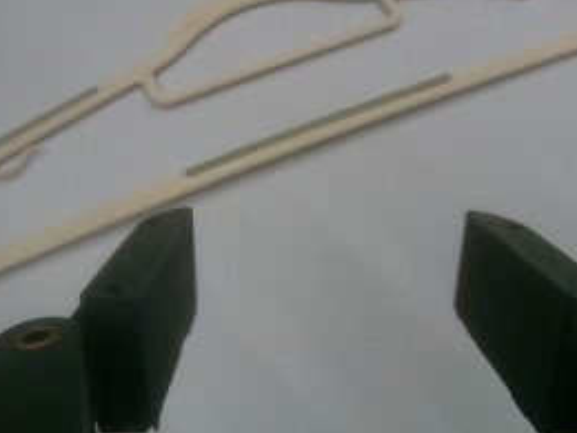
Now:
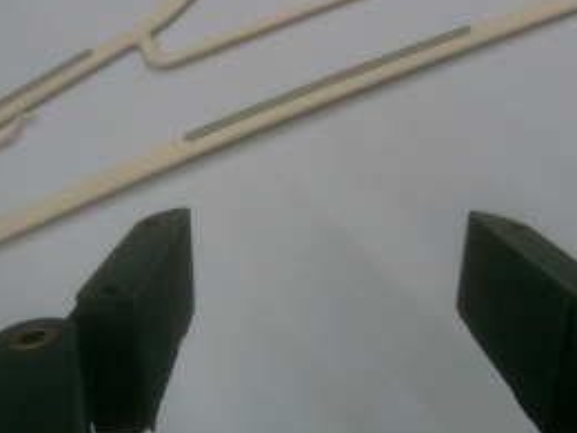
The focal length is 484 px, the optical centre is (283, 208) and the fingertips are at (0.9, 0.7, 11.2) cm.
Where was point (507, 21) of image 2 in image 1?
[485, 69]
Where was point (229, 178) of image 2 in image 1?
[227, 211]
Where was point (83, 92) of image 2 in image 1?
[89, 127]
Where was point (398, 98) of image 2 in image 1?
[385, 139]
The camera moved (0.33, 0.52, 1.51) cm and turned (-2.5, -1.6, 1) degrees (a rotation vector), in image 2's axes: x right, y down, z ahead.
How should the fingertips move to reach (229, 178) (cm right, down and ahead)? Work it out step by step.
In image 1: (227, 211)
Lens distortion: small
Without the rotation = (227, 211) rotated by (2.5, 1.6, -1) degrees = (241, 191)
Parallax in y = 191 − 178 = 13 px
Pixels from centre = 191 − 208 = -17 px
Depth = (focal length × move down − pixels from centre × move ahead) ÷ parallax = (484 × 0.52 − (-17) × 1.51) ÷ 13 = (251.68 − (-25.67)) ÷ 13 = 277.35 ÷ 13 = 21.3 cm
Right of the camera = (x − centre x) × depth ÷ focal length = (229 − 283) × 21.3 ÷ 484 = -2.4 cm
Down from the camera = (y − centre y) × depth ÷ focal length = (178 − 208) × 21.3 ÷ 484 = -1.3 cm
Offset = (right, down, depth) − fingertips = (-2.4, -1.3, 21.3) − (0.9, 0.7, 11.2) = (-3.3, -2.0, 10.1) cm
Between the fingers? no
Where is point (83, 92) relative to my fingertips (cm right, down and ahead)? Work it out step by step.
In image 1: (89, 127)
Lens distortion: small
Without the rotation = (89, 127) rotated by (2.5, 1.6, -1) degrees = (101, 109)
Parallax in x = 101 − 83 = 18 px
Pixels from centre = 101 − 283 = -182 px
Depth = (focal length × move right − pixels from centre × move ahead) ÷ parallax = (484 × 0.33 − (-182) × 1.51) ÷ 18 = (159.72 − (-274.82)) ÷ 18 = 434.54 ÷ 18 = 24.1 cm
Right of the camera = (x − centre x) × depth ÷ focal length = (83 − 283) × 24.1 ÷ 484 = -10.0 cm
Down from the camera = (y − centre y) × depth ÷ focal length = (92 − 208) × 24.1 ÷ 484 = -5.8 cm
Offset = (right, down, depth) − fingertips = (-10.0, -5.8, 24.1) − (0.9, 0.7, 11.2) = (-10.9, -6.5, 12.9) cm
Between the fingers? no
